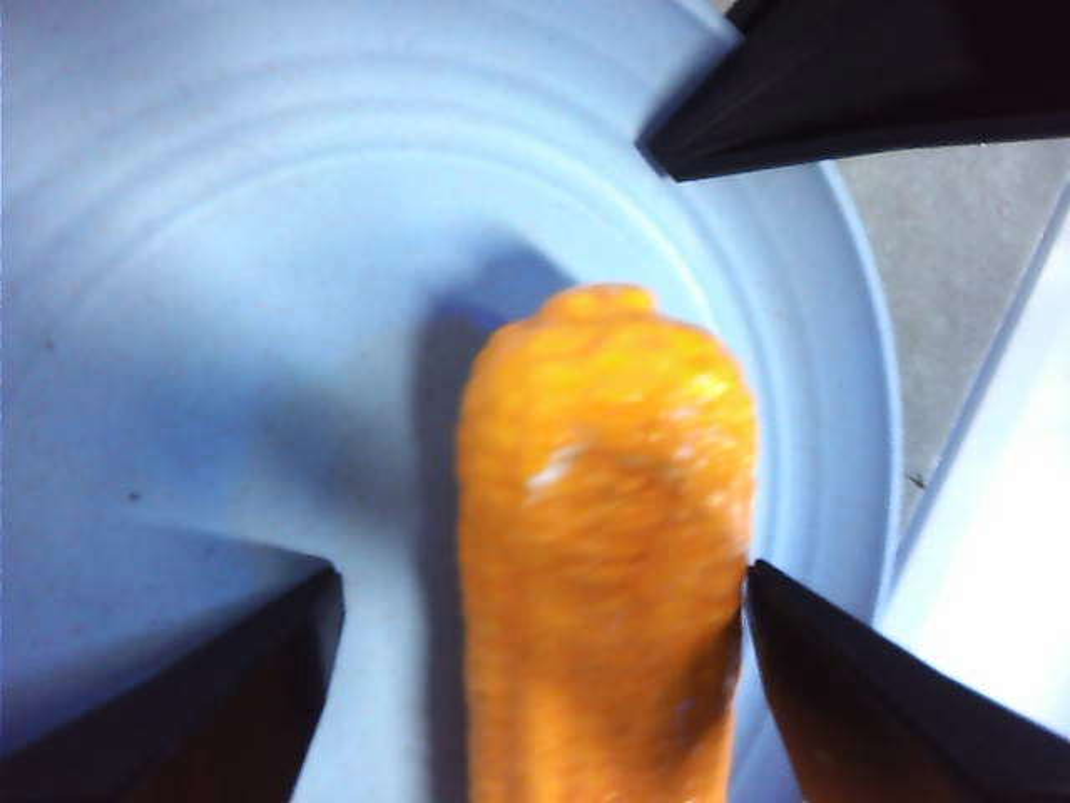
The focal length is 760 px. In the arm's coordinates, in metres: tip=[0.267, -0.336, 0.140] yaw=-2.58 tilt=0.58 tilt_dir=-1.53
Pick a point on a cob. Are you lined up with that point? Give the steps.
Cob: pixel (606, 536)
Where the gripper would land: (553, 584)
Gap right in the picture ≈ 0.003 m
Gap up in the picture ≈ 0.009 m
Picture right, in the arm's axes = (cos(yaw), sin(yaw)) = (cos(-2.58), sin(-2.58)) = (-0.846, -0.533)
Picture up, in the arm's axes = (-sin(yaw), cos(yaw)) = (0.533, -0.846)
Move = gap right * picture right + gap up * picture up = 0.003 * (-0.846, -0.533) + 0.009 * (0.533, -0.846) = (0.002, -0.009) m
New position = tip + move = (0.267, -0.336) + (0.002, -0.009) = (0.269, -0.345) m
Distance to move = sqrt(0.002^2 + (-0.009)^2) = 0.009 m
Lined up (within 0.02 m)? 0.009 < 0.02, so yes
